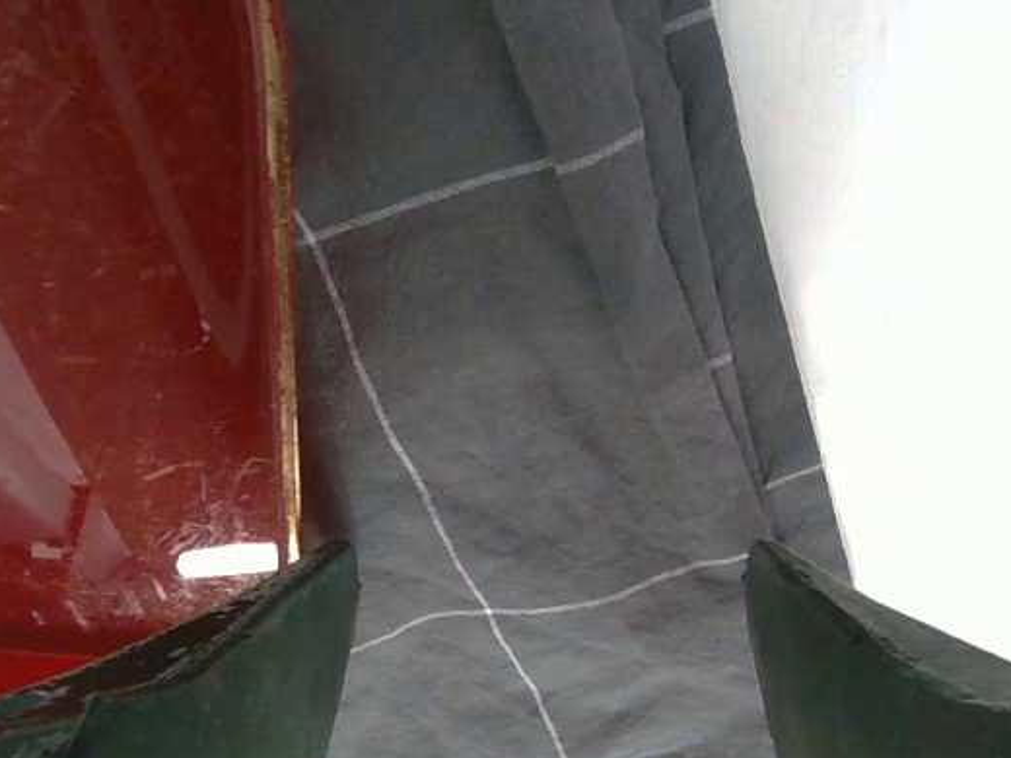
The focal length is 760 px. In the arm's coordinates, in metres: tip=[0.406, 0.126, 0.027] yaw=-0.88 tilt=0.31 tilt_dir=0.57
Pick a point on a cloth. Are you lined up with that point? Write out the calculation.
Cloth: pixel (558, 432)
Going straight down, the gripper lands at: (547, 530)
Offset right in the image ≈ 0.002 m
Offset up in the image ≈ 0.023 m
Image right, in the arm's axes = (cos(yaw), sin(yaw)) = (cos(-0.88), sin(-0.88)) = (0.637, -0.771)
Image up, in the arm's axes = (-sin(yaw), cos(yaw)) = (0.771, 0.637)
Move = offset right × image right + offset up × image up = 0.002 × (0.637, -0.771) + 0.023 × (0.771, 0.637) = (0.019, 0.013) m
New position = tip + move = (0.406, 0.126) + (0.019, 0.013) = (0.425, 0.139) m
Distance to move = √(0.019² + 0.013²) = 0.023 m
Lined up (within 0.02 m)? 0.023 ≥ 0.02, so no
